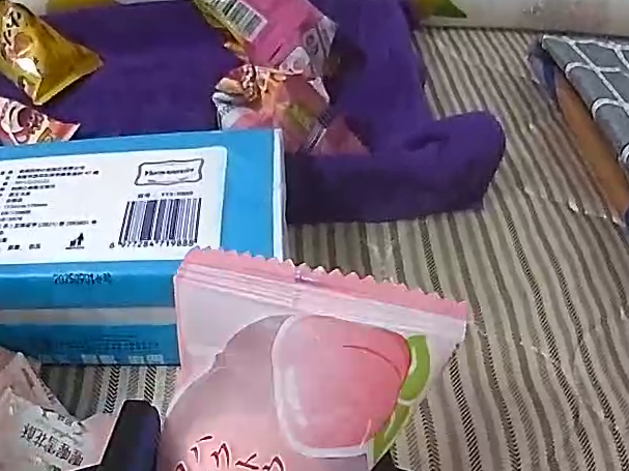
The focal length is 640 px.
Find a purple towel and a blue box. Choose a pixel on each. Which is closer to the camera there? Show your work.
Purple towel: at (163, 56), depth ≈ 44.6 cm
Blue box: at (48, 247), depth ≈ 23.5 cm
Compare the depths: 23.5 < 44.6
Closer: blue box
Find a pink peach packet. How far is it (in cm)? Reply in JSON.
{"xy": [307, 369], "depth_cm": 10.1}
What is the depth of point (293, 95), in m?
0.293
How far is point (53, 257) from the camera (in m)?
0.232
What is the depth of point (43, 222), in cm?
24.5
